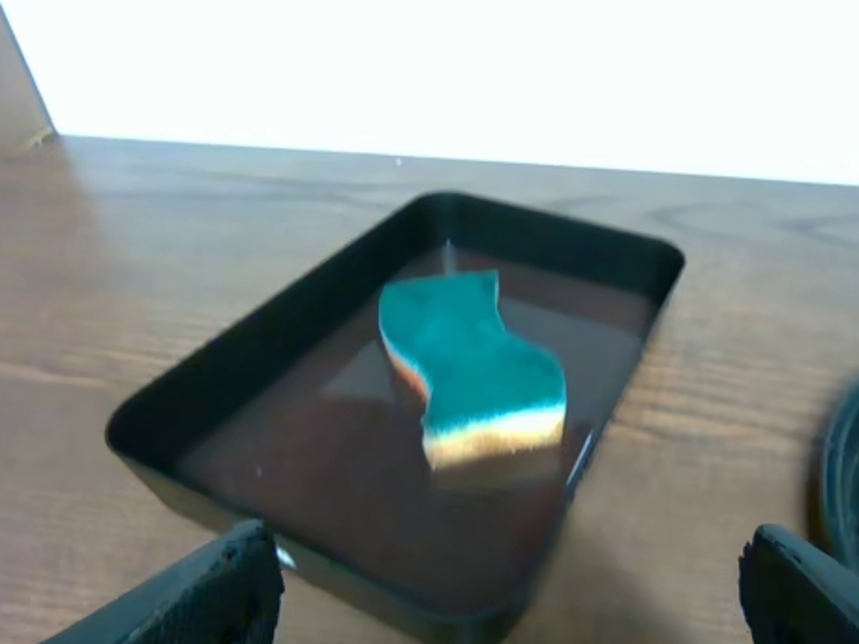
How far is it from the fingertips to the rectangular dark tray seen at 269,434? A rough figure will do.
about 9 in

